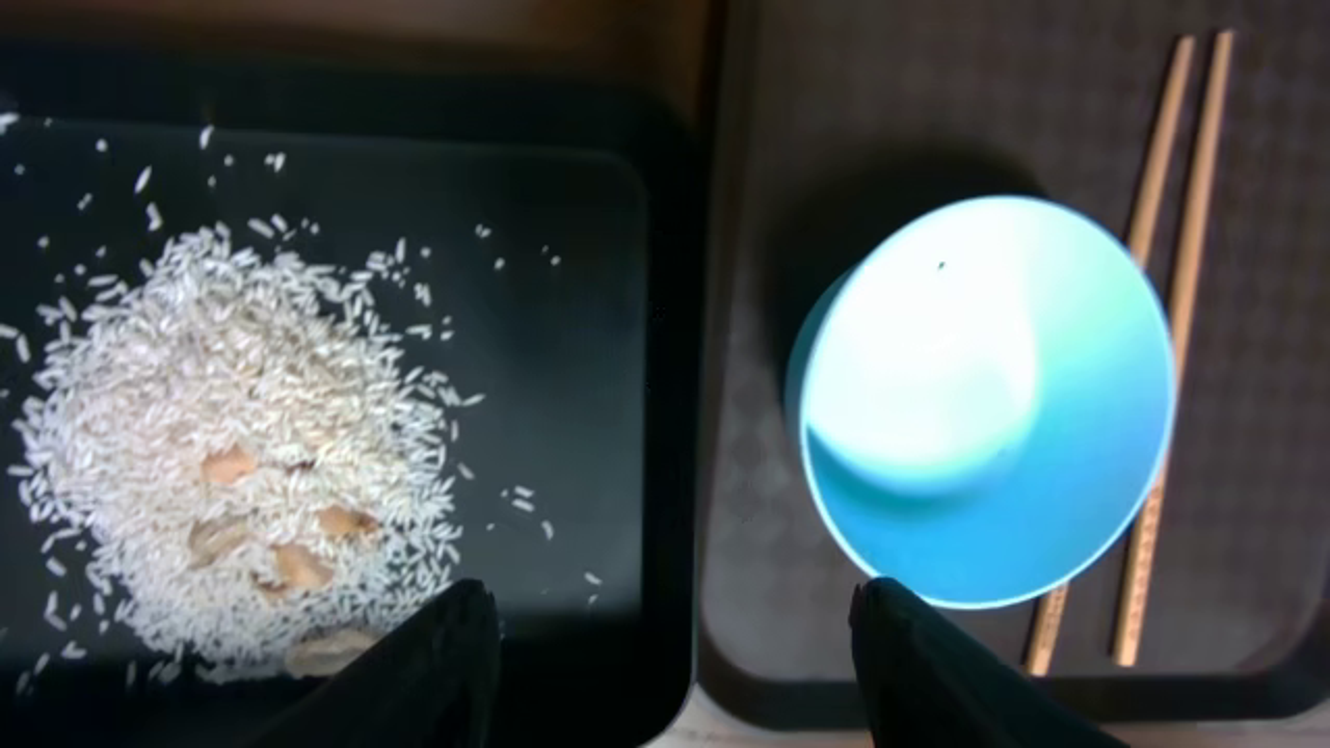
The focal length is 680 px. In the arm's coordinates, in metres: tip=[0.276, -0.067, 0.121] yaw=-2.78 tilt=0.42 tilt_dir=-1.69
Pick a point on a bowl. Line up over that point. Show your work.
Bowl: pixel (981, 372)
Where the gripper would land: (588, 445)
Gap right in the image ≈ 0.140 m
Gap up in the image ≈ 0.022 m
Image right, in the arm's axes = (cos(yaw), sin(yaw)) = (cos(-2.78), sin(-2.78)) = (-0.935, -0.354)
Image up, in the arm's axes = (-sin(yaw), cos(yaw)) = (0.354, -0.935)
Move = gap right × image right + gap up × image up = 0.140 × (-0.935, -0.354) + 0.022 × (0.354, -0.935) = (-0.123, -0.070) m
Target = tip + move = (0.276, -0.067) + (-0.123, -0.070) = (0.153, -0.137) m
Length of the move = √((-0.123)² + (-0.070)²) = 0.142 m
Lined up before moving (within 0.02 m)? 0.142 ≥ 0.02, so no
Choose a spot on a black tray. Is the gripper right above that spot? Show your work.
Black tray: pixel (555, 163)
Where the gripper would land: (588, 445)
Gap right in the image ≈ -0.010 m
Gap up in the image ≈ 0.088 m
Image right, in the arm's axes = (cos(yaw), sin(yaw)) = (cos(-2.78), sin(-2.78)) = (-0.935, -0.354)
Image up, in the arm's axes = (-sin(yaw), cos(yaw)) = (0.354, -0.935)
Move = gap right × image right + gap up × image up = -0.010 × (-0.935, -0.354) + 0.088 × (0.354, -0.935) = (0.041, -0.079) m
Target = tip + move = (0.276, -0.067) + (0.041, -0.079) = (0.317, -0.146) m
Length of the move = √(0.041² + (-0.079)²) = 0.089 m
Lined up (within 0.02 m)? 0.089 ≥ 0.02, so no
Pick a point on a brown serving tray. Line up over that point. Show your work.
Brown serving tray: pixel (907, 104)
Where the gripper would land: (588, 445)
Gap right in the image ≈ 0.107 m
Gap up in the image ≈ 0.113 m
Image right, in the arm's axes = (cos(yaw), sin(yaw)) = (cos(-2.78), sin(-2.78)) = (-0.935, -0.354)
Image up, in the arm's axes = (-sin(yaw), cos(yaw)) = (0.354, -0.935)
Move = gap right × image right + gap up × image up = 0.107 × (-0.935, -0.354) + 0.113 × (0.354, -0.935) = (-0.060, -0.144) m
Target = tip + move = (0.276, -0.067) + (-0.060, -0.144) = (0.216, -0.211) m
Length of the move = √((-0.060)² + (-0.144)²) = 0.156 m
Lined up before moving (within 0.02 m)? 0.156 ≥ 0.02, so no
